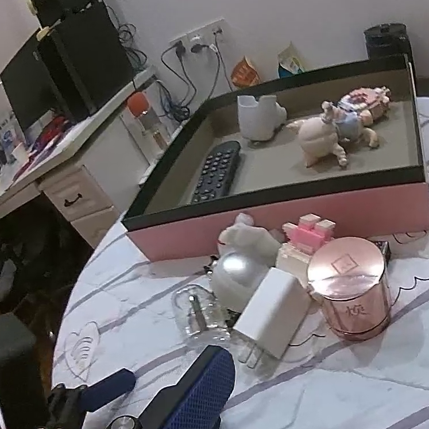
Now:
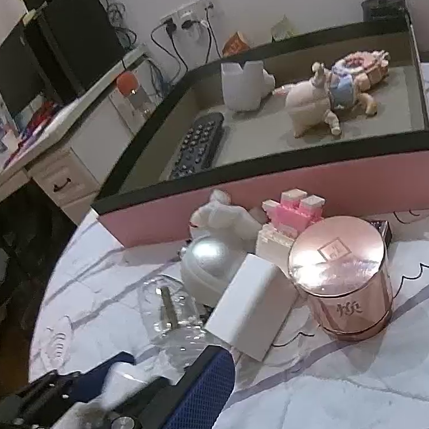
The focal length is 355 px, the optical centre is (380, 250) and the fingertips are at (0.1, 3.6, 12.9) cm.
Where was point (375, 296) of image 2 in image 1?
[377, 302]
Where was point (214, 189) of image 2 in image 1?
[239, 213]
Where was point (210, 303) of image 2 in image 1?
[237, 309]
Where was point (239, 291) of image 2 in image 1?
[263, 299]
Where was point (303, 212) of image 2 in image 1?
[318, 233]
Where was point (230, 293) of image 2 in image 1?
[255, 300]
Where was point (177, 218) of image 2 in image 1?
[202, 236]
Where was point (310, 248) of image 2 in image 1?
[324, 263]
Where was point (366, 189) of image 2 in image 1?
[369, 215]
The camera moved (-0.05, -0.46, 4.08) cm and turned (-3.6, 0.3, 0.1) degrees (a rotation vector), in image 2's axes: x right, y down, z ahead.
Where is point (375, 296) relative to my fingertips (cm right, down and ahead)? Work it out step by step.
In image 1: (377, 302)
Lens distortion: small
Corrected for the turn = (377, 302) rotated by (3.6, -0.3, -0.1) degrees = (375, 279)
Disparity in y = 279 - 296 = -17 px
Pixels from centre = 279 - 250 = 29 px
Depth = (focal length · move down - pixels from centre · move ahead) / disparity = (355 · (-0.46) - 29 · 4.08) / (-17) = (-163.3 - 118.32) / (-17) = -281.62 / (-17) = 16.6 cm
Right of the camera = (x - centre x) · depth / focal length = (375 - 380) · 16.6 / 355 = -0.2 cm
Down from the camera = (y - centre y) · depth / focal length = (296 - 250) · 16.6 / 355 = 2.2 cm
From the fingertips = (right, down, depth) - fingertips = (-0.2, 2.2, 16.6) - (0.1, 3.6, 12.9) = (-0.3, -1.4, 3.7) cm
Would closing now pinch that exact spot? no
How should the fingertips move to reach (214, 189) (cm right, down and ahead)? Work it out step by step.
In image 1: (239, 213)
Lens distortion: too large to triangulate
Estimated depth ≈ 21.1 cm
Right of the camera ≈ -10.8 cm
Down from the camera ≈ -3.9 cm
From the fingertips = (right, down, depth) - fingertips = (-10.8, -3.9, 21.1) - (0.1, 3.6, 12.9) = (-10.9, -7.5, 8.2) cm
Would closing now pinch that exact spot? no
